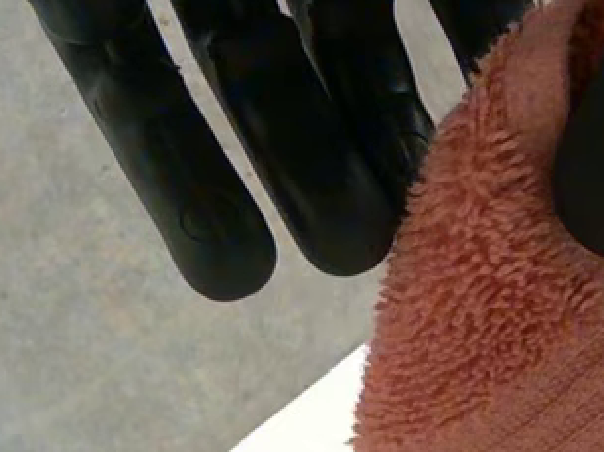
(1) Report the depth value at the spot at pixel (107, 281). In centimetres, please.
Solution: 66.9 centimetres
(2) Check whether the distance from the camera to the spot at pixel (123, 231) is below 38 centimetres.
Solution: no
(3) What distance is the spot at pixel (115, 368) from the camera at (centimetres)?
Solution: 67.7 centimetres
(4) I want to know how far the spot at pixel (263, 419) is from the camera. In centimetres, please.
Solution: 69.8 centimetres
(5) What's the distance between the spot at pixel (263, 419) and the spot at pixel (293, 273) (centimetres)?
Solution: 13.4 centimetres
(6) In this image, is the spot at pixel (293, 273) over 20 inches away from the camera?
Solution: yes
